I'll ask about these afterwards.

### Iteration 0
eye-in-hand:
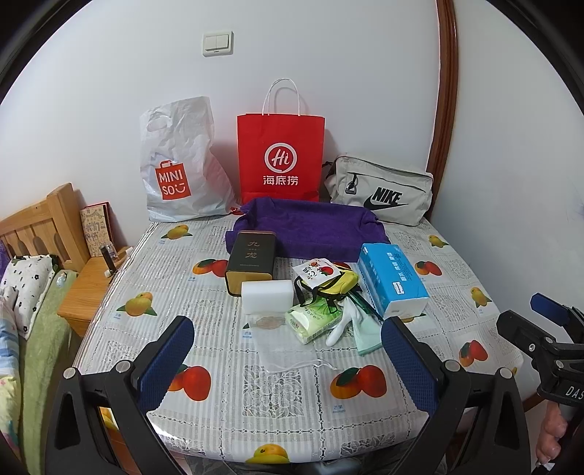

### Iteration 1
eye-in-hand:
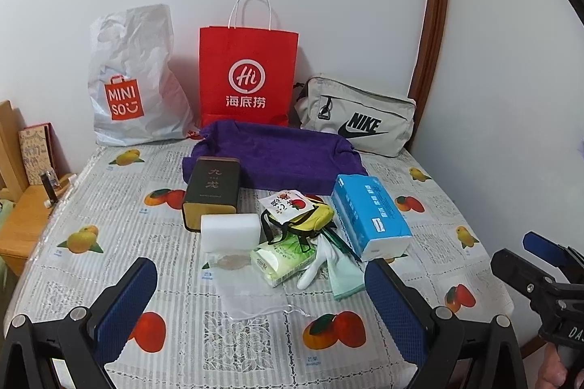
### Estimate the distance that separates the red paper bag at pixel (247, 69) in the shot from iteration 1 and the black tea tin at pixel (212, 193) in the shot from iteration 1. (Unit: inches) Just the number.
13.3

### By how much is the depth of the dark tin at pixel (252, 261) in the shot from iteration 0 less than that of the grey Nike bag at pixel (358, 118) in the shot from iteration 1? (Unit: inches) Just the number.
9.0

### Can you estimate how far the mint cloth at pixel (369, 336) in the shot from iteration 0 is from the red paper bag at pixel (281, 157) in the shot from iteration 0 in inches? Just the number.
18.6

